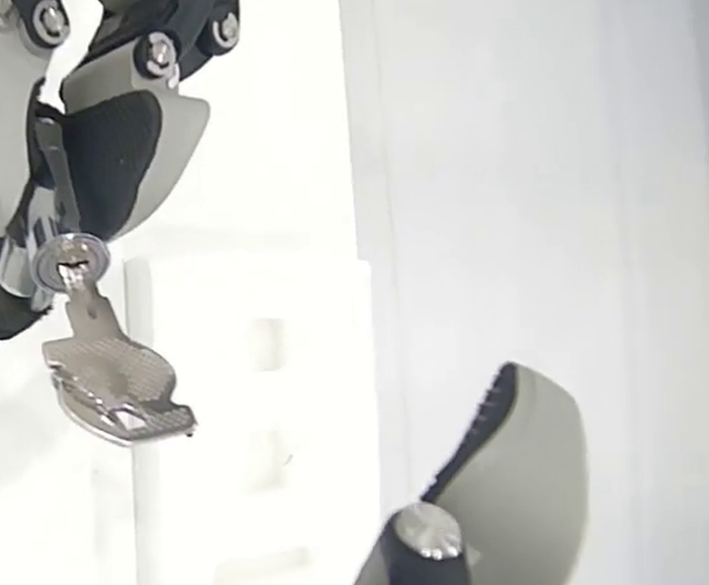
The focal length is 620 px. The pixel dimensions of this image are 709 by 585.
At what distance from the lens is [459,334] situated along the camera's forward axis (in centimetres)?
159.8

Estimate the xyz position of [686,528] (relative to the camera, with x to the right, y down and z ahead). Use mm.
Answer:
(1047, 761, 2260)

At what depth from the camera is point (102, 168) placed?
0.497ft

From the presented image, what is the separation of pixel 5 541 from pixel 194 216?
0.28 meters

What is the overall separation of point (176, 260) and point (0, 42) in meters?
0.31

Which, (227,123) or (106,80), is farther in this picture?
(227,123)

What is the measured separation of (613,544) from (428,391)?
0.89 m

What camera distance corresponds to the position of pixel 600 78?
2098 millimetres

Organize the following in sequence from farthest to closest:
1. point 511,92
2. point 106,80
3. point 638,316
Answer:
point 638,316
point 511,92
point 106,80

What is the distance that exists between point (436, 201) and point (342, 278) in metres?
1.07

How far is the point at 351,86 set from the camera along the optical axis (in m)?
1.44

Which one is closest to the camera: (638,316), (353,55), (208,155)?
(208,155)

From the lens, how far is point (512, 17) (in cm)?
184.3

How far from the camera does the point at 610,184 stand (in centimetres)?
208.6

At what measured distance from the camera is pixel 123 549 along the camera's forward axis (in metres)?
0.42

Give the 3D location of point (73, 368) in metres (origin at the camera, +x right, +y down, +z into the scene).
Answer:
(-0.057, 0.015, 0.116)

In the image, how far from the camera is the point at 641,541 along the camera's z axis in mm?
2074

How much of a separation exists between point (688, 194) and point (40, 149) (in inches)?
99.69

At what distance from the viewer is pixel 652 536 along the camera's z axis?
2123 millimetres

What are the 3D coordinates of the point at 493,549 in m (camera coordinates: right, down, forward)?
(0.018, 0.033, 0.085)

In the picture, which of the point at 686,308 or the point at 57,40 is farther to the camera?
the point at 686,308

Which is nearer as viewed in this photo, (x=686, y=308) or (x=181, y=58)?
(x=181, y=58)

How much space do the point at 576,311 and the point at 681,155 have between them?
799 mm
